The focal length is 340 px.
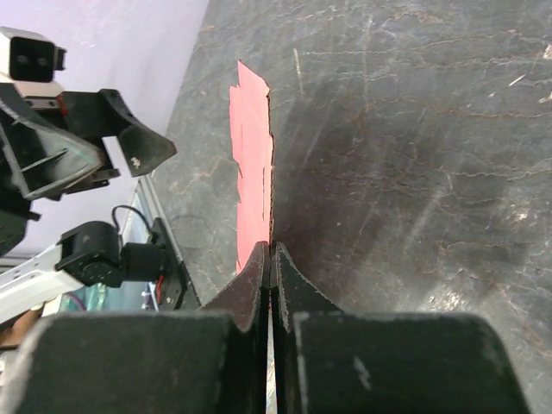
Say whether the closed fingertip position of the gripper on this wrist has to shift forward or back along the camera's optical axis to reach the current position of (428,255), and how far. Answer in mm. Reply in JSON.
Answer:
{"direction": "forward", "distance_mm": 61}

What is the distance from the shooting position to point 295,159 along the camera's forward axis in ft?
1.091

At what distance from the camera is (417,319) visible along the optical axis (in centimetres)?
3.3

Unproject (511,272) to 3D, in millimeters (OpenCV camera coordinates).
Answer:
(123, 34, 174)

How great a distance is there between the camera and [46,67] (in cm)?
33.4

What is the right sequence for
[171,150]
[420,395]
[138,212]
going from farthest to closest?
1. [138,212]
2. [171,150]
3. [420,395]

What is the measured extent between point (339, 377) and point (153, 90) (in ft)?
2.495

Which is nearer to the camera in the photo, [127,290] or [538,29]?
[538,29]

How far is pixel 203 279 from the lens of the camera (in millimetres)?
455

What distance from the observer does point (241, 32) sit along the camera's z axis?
0.476 metres

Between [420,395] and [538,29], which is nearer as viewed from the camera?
[420,395]

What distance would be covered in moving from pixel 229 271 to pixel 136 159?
16.4 centimetres

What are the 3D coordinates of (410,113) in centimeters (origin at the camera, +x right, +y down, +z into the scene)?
(9.6, -6.6, 23.6)

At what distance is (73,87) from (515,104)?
706mm

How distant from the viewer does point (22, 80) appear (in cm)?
32.3

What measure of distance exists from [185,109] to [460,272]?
54.7cm

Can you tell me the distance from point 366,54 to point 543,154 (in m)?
0.158

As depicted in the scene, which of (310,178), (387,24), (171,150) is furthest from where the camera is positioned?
(171,150)

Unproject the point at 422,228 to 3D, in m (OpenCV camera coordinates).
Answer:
(0.095, 0.013, 0.216)

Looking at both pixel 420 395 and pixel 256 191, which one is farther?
pixel 256 191

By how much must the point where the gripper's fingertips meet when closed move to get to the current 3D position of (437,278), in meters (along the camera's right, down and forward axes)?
(0.101, 0.025, 0.054)

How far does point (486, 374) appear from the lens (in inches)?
1.19

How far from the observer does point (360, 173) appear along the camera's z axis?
26.3 centimetres

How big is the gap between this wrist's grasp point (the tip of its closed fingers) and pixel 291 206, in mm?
178

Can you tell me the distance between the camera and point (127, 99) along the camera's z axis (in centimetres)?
68.7

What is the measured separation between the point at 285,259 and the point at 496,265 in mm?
130

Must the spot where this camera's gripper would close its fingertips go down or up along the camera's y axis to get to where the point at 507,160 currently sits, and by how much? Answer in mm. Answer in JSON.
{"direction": "up", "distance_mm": 44}
